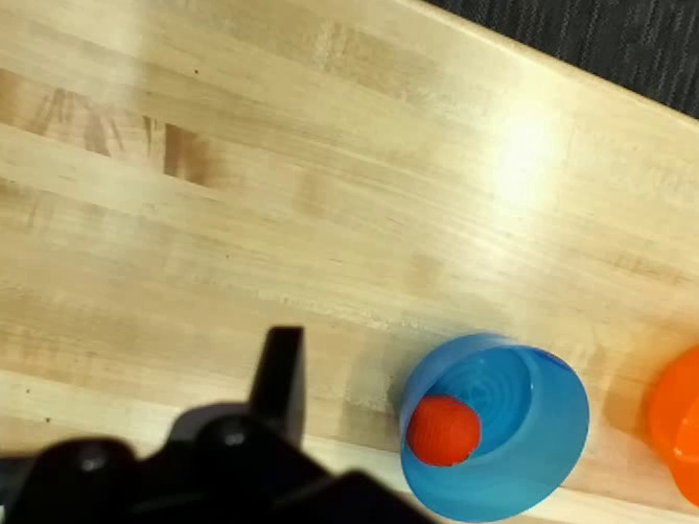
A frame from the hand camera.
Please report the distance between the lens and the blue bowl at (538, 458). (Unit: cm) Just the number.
48.7
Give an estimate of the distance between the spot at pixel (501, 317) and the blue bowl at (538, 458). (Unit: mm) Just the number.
95
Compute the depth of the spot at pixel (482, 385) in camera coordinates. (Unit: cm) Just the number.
48.8
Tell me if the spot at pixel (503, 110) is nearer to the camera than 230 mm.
no
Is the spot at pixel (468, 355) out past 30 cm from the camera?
yes
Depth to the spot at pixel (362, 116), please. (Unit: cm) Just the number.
42.2
